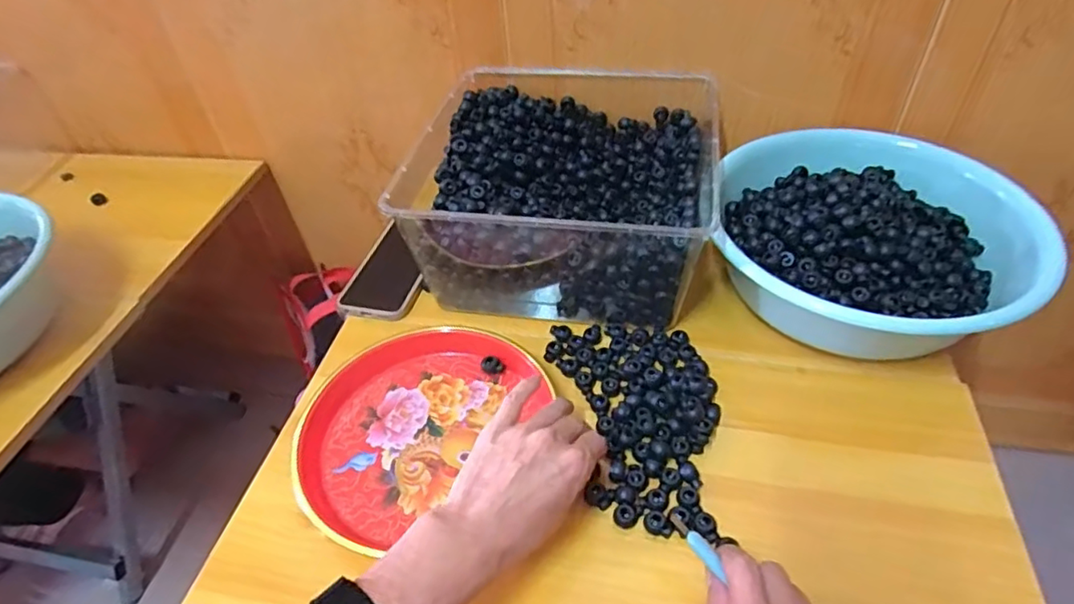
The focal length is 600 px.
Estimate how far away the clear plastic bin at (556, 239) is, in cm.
66.1
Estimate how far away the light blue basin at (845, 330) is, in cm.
58.7
